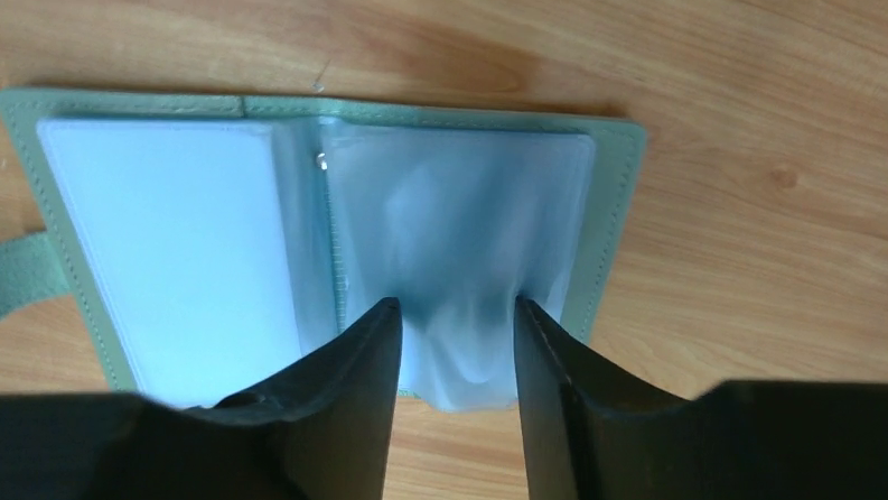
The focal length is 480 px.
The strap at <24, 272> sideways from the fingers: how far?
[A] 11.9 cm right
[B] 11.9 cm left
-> [B]
